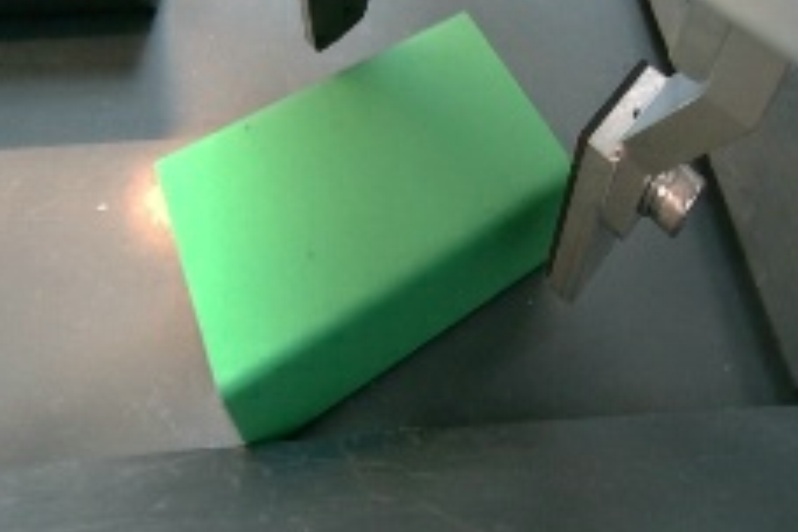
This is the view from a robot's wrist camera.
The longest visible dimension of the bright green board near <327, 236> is 9.8 cm.
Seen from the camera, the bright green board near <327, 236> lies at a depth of 13.7 cm.
